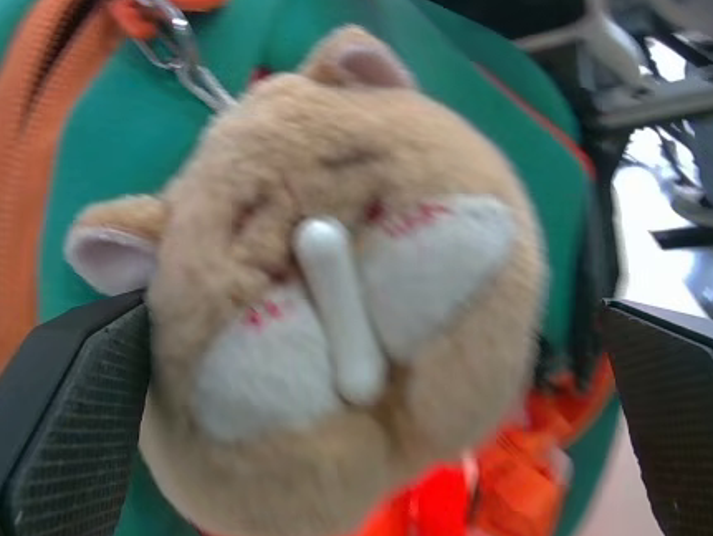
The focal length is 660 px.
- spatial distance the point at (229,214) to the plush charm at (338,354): 2.5 centimetres
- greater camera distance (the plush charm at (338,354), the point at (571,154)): the point at (571,154)
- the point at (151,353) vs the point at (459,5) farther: the point at (459,5)
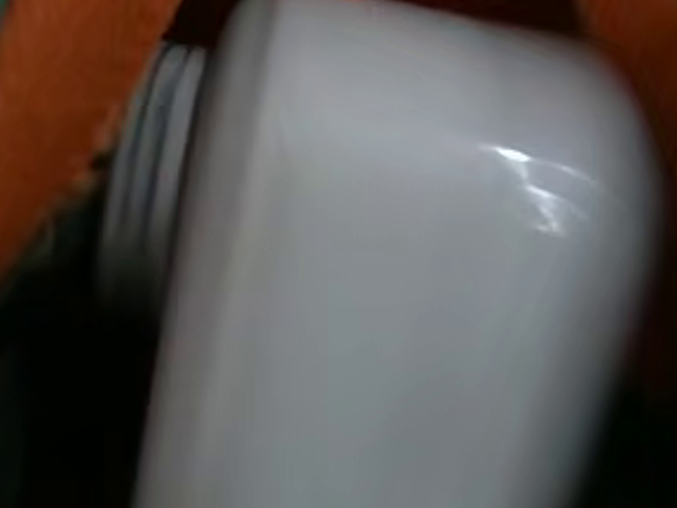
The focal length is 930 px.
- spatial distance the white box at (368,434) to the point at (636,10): 3.5 centimetres
